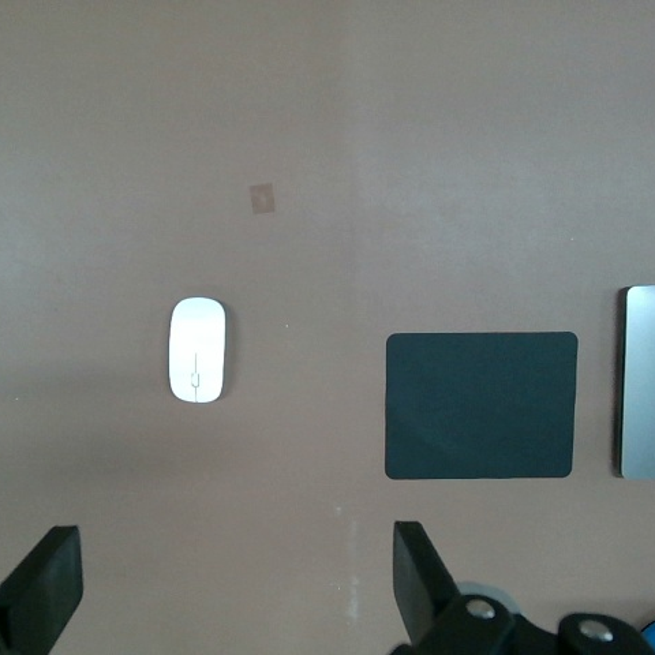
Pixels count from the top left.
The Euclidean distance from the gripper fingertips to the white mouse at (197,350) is 41 cm.
